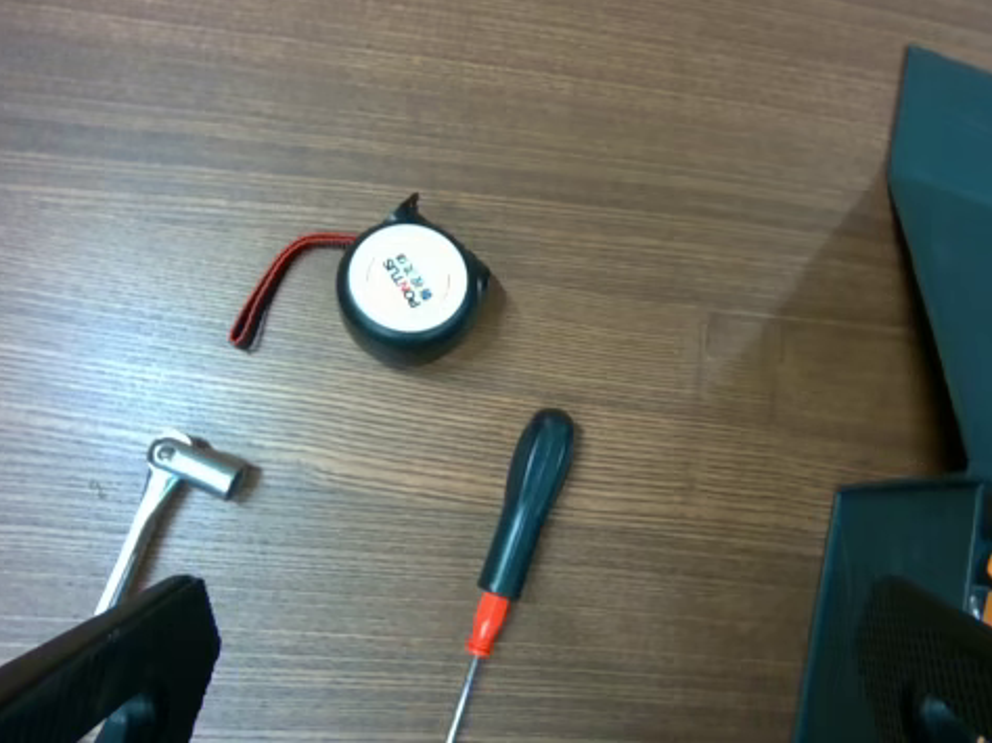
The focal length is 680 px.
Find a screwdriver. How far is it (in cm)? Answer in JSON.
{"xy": [543, 457], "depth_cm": 26.8}
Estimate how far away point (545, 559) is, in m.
0.279
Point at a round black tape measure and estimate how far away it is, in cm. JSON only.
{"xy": [411, 281], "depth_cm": 25.7}
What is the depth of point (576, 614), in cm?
27.6
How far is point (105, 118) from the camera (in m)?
0.292
